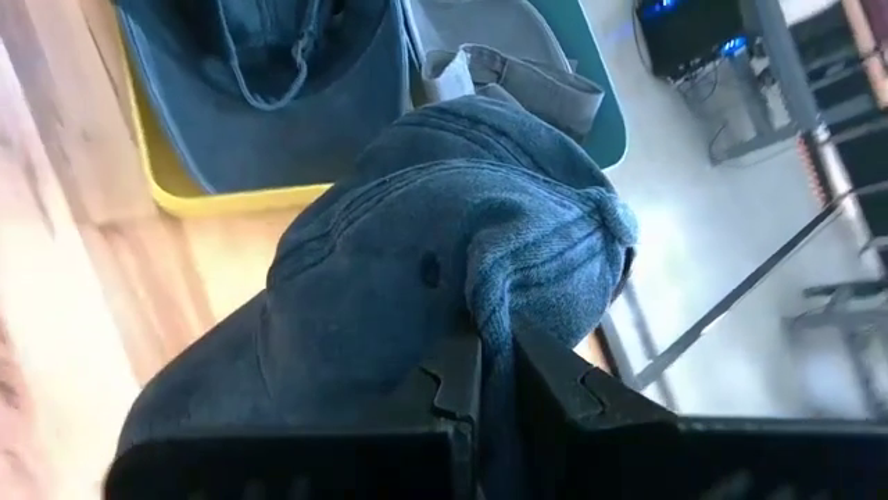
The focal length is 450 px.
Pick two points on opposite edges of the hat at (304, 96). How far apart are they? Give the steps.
Physical size ≈ 16.1 cm
Opposite edges: (149, 96), (407, 96)
Size in pixels = 407 − 149 = 258 px
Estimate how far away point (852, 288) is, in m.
3.099
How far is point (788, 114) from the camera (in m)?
2.430
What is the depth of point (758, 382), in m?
2.378
